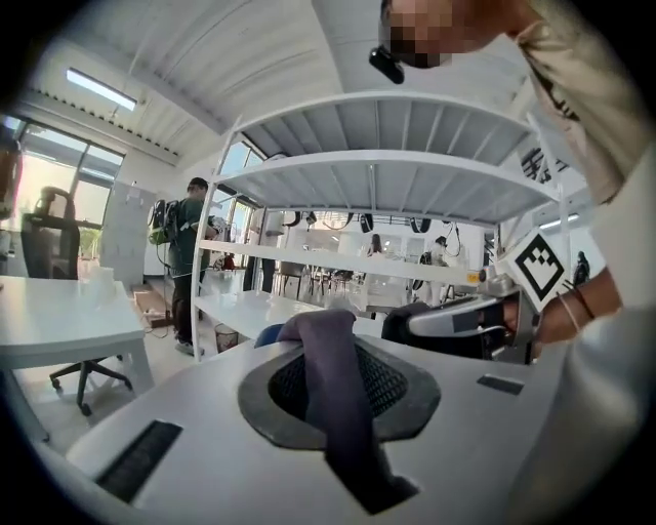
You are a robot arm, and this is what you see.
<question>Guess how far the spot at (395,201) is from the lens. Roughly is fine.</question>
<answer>88 centimeters</answer>
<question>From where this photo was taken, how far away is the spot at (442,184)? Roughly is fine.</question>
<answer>58 centimeters</answer>
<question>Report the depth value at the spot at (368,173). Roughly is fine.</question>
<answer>64 centimeters</answer>
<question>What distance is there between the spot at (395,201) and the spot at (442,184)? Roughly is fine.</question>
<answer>32 centimeters</answer>
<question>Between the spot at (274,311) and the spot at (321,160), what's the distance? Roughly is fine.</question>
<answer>86 centimeters</answer>
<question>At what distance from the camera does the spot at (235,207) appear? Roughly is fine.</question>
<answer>457 centimeters</answer>
